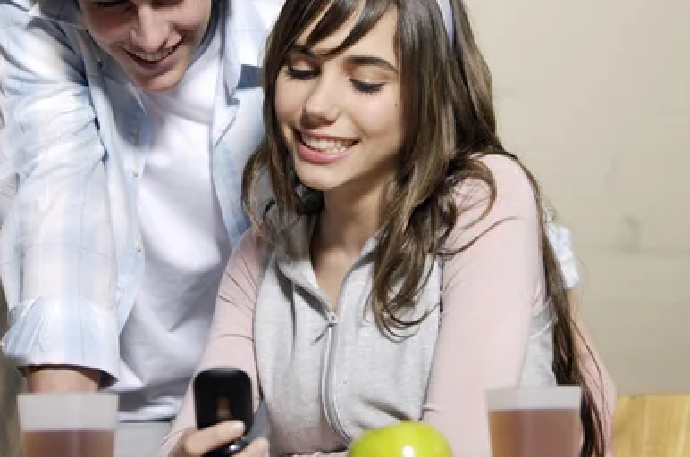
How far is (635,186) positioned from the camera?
3.53m

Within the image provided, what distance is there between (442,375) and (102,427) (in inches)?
18.7

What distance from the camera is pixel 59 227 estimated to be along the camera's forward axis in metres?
1.91

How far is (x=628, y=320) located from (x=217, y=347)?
190 centimetres

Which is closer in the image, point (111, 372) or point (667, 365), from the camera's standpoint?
point (111, 372)

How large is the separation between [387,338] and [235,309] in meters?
0.22

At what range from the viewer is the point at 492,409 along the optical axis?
1182 millimetres

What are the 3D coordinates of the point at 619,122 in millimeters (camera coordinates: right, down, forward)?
(638, -247, 3523)

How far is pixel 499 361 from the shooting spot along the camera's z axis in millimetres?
1565

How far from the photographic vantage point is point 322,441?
5.69ft

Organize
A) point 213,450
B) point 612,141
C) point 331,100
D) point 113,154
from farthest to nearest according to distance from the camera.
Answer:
point 612,141 > point 113,154 > point 331,100 > point 213,450

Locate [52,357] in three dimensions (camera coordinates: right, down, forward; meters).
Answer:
(-0.34, 0.15, 1.81)

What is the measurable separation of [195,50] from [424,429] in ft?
3.16

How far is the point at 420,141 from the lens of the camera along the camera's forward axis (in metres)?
1.79

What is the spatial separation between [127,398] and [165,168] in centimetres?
34

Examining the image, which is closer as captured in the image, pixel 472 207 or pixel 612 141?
pixel 472 207

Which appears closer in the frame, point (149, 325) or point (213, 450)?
point (213, 450)

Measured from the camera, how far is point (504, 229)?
1.69 metres

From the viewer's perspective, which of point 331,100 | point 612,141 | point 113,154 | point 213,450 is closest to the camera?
point 213,450

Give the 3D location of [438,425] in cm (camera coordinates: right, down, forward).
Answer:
(9, 20, 153)

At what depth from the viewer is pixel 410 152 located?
1.80 meters

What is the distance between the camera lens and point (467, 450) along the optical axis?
4.99ft

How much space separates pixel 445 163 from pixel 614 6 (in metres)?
1.86
